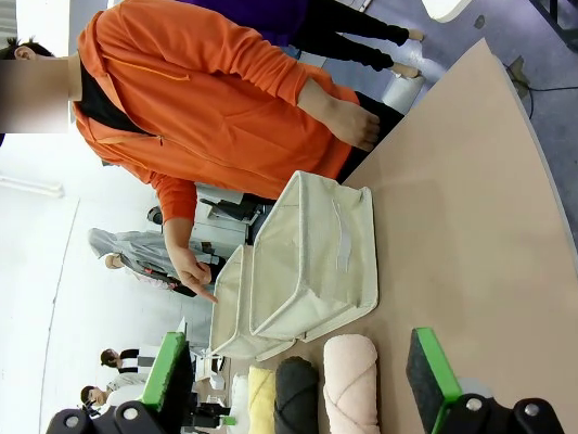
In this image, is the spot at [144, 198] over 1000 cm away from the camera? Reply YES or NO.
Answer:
NO
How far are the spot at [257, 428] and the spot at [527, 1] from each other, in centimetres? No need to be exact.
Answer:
About 187 cm apart.
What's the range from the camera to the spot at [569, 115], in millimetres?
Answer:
It's roughly 1102 mm from the lens.
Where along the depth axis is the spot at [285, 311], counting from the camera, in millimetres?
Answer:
Maybe 592 mm.
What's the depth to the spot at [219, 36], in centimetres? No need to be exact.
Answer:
62 cm from the camera.
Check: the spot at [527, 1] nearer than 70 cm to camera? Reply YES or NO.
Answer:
NO
